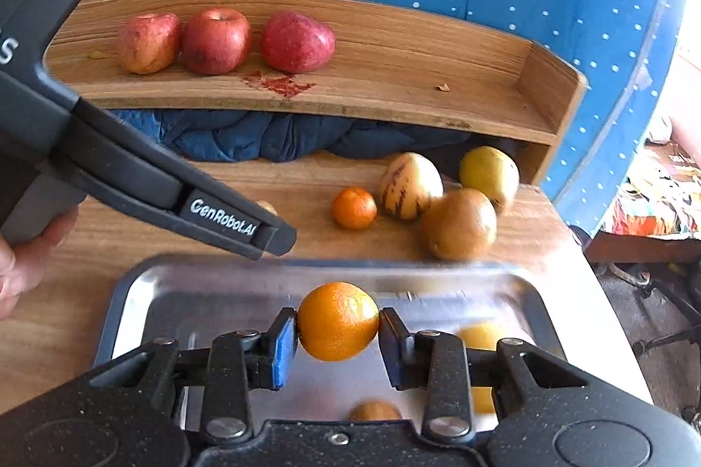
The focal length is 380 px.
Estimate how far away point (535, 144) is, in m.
0.366
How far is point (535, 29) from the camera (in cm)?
36.5
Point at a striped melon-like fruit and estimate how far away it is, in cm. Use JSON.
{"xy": [411, 184], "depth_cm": 28.7}
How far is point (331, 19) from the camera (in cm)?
34.9
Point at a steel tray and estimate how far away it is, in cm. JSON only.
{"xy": [187, 298], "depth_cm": 22.9}
